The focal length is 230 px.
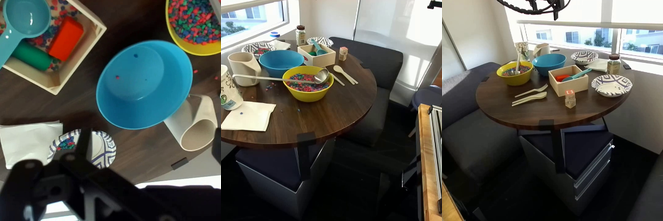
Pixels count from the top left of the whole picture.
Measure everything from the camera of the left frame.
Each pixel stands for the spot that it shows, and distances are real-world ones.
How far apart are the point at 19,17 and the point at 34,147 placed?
267mm

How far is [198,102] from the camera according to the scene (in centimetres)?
44.4

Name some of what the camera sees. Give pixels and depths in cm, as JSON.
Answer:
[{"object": "green cylinder", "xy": [33, 55], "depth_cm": 34.8}, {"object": "blue bowl", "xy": [145, 82], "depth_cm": 45.7}, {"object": "red block", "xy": [66, 38], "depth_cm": 33.9}, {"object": "cream pitcher", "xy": [179, 119], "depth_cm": 46.2}, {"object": "folded napkin", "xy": [29, 140], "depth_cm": 46.2}, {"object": "pale wooden box", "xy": [74, 63], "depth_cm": 34.6}]

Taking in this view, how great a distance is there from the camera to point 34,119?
45.3cm

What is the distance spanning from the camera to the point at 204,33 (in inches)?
15.06

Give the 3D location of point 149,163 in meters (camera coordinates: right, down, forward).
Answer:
(0.108, 0.151, 0.634)

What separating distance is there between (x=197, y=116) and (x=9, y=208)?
402 mm

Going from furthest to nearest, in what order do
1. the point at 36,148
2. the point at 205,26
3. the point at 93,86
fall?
the point at 36,148, the point at 93,86, the point at 205,26

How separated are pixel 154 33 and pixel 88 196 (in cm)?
36.7

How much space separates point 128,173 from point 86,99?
29.2 cm

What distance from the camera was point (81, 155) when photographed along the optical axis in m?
0.120

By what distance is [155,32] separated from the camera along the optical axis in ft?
1.328

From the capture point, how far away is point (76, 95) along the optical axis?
0.444 m

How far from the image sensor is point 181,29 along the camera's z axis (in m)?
0.368

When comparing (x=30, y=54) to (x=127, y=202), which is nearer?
(x=127, y=202)

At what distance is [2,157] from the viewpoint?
48.7 cm

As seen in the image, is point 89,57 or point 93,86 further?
point 93,86

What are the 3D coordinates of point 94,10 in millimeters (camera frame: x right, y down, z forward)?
(-25, -160, 360)
